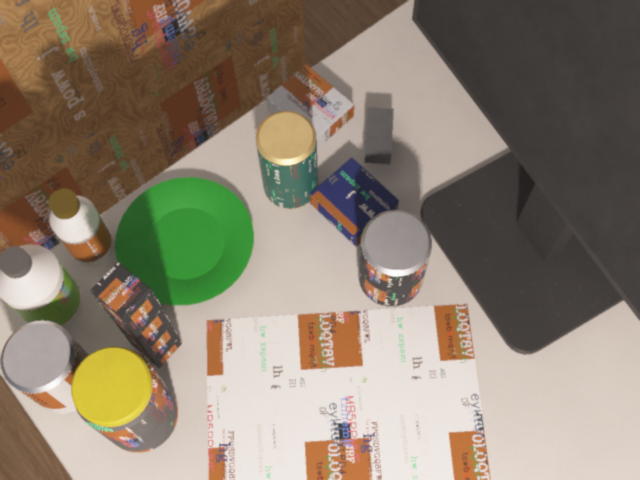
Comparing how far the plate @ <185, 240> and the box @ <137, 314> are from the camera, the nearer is the box.
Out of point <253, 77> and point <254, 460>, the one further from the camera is point <253, 77>.
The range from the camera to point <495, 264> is 101.1 cm.
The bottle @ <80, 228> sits 94.3 cm from the camera.
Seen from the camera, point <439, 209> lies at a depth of 103.9 cm.
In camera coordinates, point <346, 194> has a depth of 102.7 cm.
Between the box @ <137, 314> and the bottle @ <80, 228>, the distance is 16.2 cm.
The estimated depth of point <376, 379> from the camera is 97.2 cm.
